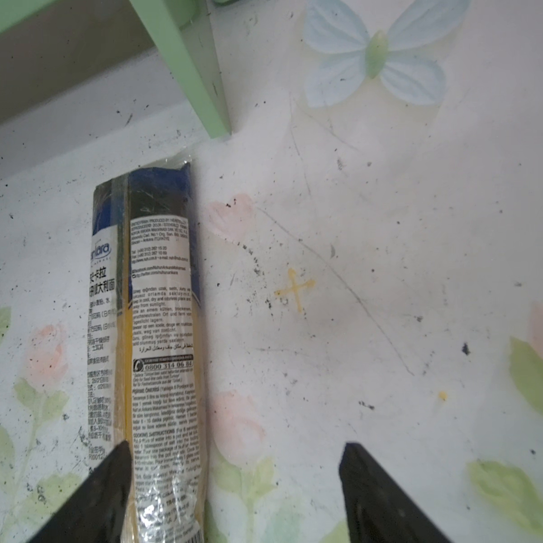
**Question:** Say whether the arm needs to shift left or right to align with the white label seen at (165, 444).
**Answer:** Left

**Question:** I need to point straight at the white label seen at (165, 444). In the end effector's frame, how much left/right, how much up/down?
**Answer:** 4.1 cm to the left, then 6.0 cm down

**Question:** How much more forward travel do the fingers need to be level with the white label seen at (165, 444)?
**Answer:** Around 5.0 cm

